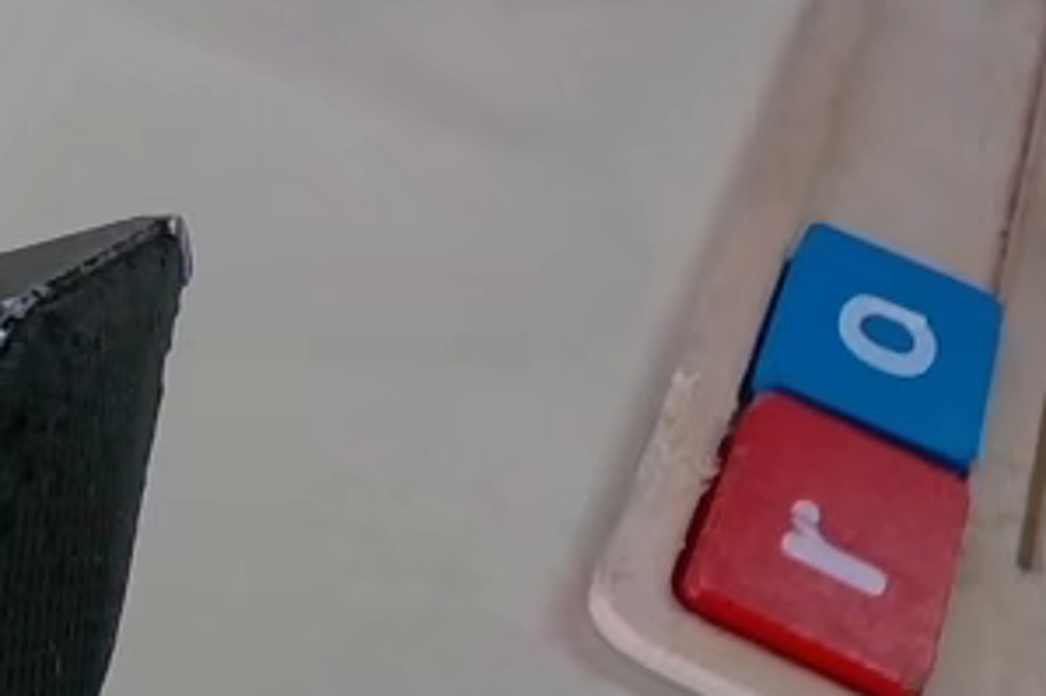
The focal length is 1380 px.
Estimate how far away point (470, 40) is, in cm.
22.5
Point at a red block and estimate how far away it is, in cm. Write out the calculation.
Location: (823, 550)
Edge pixels: (716, 494), (947, 601)
Apparent size = √((947 - 716)² + (601 - 494)²) = 255 px
Physical size ≈ 3.1 cm
Depth = focal length · physical size / apparent size = 1380 · 3.1 / 255 = 16.8 cm
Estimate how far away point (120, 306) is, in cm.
8.9
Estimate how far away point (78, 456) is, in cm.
8.1
